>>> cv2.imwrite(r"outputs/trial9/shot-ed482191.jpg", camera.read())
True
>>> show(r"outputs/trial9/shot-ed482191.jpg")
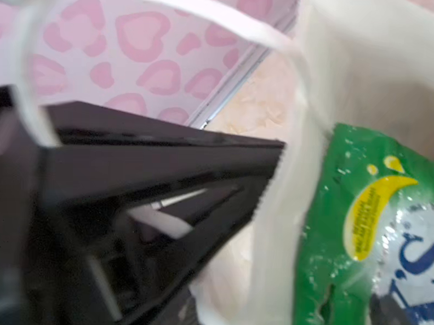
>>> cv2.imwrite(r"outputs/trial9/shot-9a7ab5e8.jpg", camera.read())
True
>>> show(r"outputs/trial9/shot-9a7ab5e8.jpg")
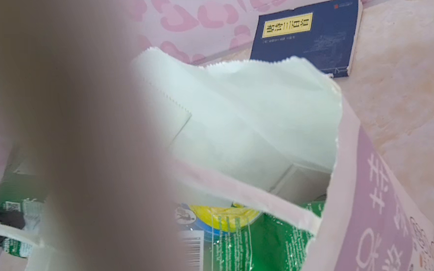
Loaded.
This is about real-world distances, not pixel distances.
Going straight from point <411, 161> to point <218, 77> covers 0.286 m.
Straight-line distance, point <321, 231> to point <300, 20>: 0.528 m.
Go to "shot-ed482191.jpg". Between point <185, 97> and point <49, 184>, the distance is 0.513 m.
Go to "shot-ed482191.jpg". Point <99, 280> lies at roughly 0.115 m from the camera.
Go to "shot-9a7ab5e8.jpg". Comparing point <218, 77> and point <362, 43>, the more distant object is point <362, 43>.
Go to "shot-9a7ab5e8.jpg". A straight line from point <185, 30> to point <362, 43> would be 0.344 m long.
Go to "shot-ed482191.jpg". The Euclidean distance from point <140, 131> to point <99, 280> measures 0.042 m.
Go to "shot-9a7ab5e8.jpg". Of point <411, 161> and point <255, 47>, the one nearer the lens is point <411, 161>.
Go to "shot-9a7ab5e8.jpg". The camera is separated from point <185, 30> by 0.694 m.
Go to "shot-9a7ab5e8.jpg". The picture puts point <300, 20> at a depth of 0.563 m.
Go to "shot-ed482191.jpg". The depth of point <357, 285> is 0.128 m.
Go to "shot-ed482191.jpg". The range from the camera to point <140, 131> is 0.125 m.
